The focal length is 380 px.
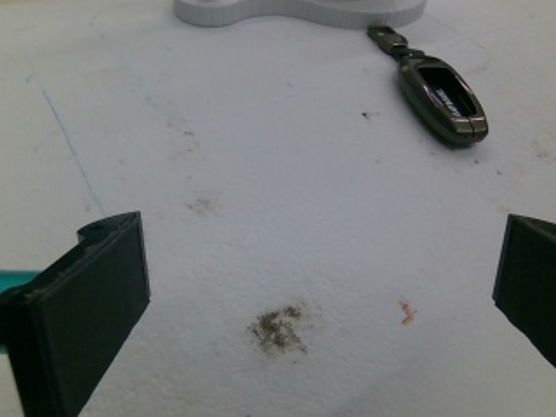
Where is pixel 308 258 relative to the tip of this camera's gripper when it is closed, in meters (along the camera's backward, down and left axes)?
(-0.061, 0.015, -0.003)

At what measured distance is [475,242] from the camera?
0.19 metres

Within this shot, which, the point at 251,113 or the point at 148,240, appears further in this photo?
the point at 251,113

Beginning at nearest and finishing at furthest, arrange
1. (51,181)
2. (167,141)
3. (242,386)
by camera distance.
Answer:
1. (242,386)
2. (51,181)
3. (167,141)

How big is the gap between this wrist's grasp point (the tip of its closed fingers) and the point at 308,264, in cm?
6.1

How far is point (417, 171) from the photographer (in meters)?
0.22

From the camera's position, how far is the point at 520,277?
8.8cm

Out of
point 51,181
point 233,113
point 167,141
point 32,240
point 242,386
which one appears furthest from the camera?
point 233,113

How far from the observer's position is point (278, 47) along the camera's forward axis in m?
0.30

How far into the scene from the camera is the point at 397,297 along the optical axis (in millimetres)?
165

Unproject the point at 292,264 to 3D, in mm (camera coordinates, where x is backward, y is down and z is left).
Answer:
(-171, 26, -7)

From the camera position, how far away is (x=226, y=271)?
0.545 ft

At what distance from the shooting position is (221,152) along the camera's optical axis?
0.21m

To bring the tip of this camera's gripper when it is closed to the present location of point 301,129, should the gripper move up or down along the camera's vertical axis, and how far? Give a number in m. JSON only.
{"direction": "up", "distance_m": 0.056}

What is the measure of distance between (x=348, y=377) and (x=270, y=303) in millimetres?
42

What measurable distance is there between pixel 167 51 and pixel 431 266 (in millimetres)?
234

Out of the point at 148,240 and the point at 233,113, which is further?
the point at 233,113

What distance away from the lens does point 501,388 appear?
0.471 ft

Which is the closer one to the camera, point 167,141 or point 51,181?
point 51,181

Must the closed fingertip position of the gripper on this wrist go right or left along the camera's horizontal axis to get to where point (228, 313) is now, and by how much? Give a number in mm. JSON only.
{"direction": "left", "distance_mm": 31}

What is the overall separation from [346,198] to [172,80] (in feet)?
0.48

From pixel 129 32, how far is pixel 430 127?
235mm

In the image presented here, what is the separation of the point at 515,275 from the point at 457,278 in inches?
3.53

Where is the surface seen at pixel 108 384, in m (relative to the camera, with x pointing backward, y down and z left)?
(-0.133, 0.062, 0.060)

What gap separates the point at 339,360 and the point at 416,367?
0.100 ft

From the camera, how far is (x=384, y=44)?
0.30 meters

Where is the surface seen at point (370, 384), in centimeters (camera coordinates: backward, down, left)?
(-14.1, 6.6, -3.5)
